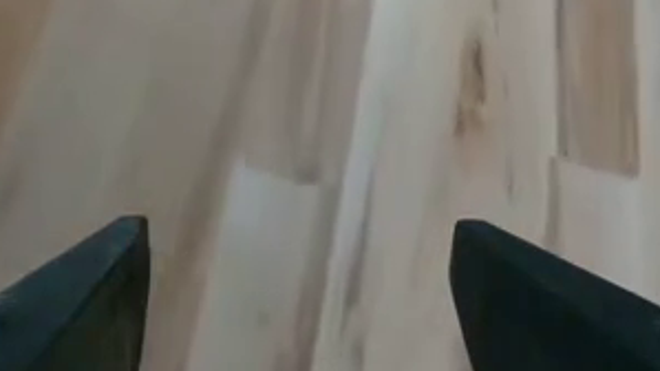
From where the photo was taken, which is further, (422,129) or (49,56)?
(422,129)

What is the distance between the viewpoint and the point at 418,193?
0.988 ft

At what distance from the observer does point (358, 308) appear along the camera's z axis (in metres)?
0.279

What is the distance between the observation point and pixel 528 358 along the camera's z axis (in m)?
0.088

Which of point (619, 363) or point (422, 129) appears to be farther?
point (422, 129)

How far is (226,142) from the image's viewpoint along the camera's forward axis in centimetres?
28.3

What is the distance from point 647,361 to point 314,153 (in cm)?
22.8

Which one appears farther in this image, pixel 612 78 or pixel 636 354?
pixel 612 78

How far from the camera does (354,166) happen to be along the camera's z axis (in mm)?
296

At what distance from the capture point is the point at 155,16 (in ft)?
0.951

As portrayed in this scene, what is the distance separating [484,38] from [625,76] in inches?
2.87

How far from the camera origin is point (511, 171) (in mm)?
317

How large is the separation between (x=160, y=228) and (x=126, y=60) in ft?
0.232

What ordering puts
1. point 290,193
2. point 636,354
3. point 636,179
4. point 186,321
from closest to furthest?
point 636,354
point 186,321
point 290,193
point 636,179

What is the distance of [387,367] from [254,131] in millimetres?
104

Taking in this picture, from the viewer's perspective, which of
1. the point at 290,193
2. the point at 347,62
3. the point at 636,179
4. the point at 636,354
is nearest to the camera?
the point at 636,354

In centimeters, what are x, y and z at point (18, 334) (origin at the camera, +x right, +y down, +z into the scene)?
(-3.0, 1.4, 6.7)

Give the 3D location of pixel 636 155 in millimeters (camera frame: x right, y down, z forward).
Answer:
(137, -14, 340)

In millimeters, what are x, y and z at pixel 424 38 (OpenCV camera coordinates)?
(42, -67, 326)

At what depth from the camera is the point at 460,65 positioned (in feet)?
1.074

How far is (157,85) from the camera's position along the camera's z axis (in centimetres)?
28.1

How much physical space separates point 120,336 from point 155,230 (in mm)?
181

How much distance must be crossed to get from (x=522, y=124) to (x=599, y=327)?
26.2cm
